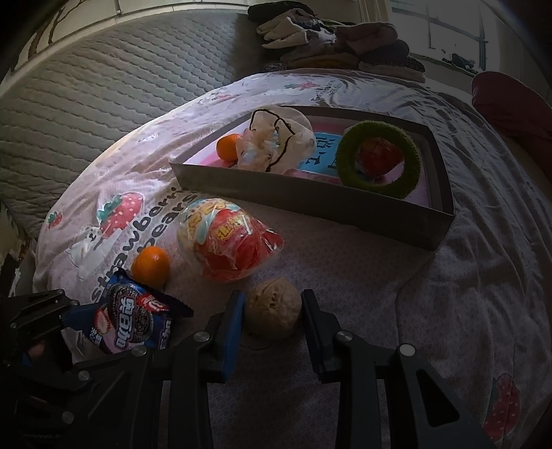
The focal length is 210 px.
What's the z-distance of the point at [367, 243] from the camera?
14.8 cm
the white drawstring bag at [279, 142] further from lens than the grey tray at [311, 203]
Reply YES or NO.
YES
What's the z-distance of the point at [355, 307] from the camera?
11.9 cm
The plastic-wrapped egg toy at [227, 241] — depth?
11.5 cm
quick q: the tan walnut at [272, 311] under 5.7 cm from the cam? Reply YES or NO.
NO
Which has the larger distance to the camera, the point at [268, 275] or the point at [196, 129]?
The point at [196, 129]
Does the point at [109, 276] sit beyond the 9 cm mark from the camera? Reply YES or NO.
YES
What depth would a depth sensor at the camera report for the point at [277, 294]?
10.6 cm
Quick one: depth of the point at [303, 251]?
15.2 cm
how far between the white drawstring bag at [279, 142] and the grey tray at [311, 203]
8.6 cm
